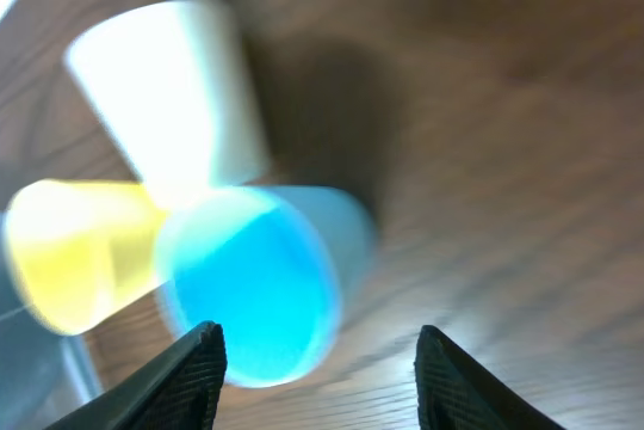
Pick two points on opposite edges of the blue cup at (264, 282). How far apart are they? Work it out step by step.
Physical span ≈ 7.4 cm
Edge pixels: (264, 188), (264, 386)
Apparent span = 386 - 188 = 198 px
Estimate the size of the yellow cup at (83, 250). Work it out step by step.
Physical span ≈ 7.4 cm
Edge pixels: (81, 332), (85, 181)
Apparent span = sqrt((85 - 81)^2 + (332 - 181)^2) = 151 px
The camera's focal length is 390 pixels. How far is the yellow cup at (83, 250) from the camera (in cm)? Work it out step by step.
Depth = focal length * physical span / apparent span = 390 * 7.4 / 151 = 19.1 cm
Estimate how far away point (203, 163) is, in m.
0.187
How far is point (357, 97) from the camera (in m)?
0.195
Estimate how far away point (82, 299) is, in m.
0.195
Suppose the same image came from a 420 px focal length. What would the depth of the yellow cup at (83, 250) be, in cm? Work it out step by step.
Depth = focal length * physical span / apparent span = 420 * 7.4 / 151 = 20.6 cm
